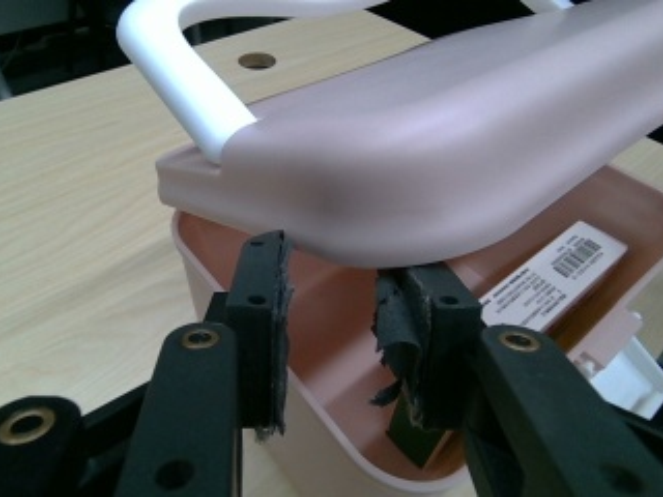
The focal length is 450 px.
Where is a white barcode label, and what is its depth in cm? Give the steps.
Pixel: (539, 293)
Edge pixels: (533, 258), (572, 303)
Apparent size = sqrt((572 - 533)^2 + (303 - 258)^2) = 60 px
Physical size: about 2.9 cm
Distance from the camera = focal length * physical size / apparent size = 450 * 2.9 / 60 = 21.8 cm
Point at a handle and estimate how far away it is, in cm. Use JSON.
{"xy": [212, 114], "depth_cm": 15.0}
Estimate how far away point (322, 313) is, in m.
0.318
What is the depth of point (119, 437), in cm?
6.6
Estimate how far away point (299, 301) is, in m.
0.325
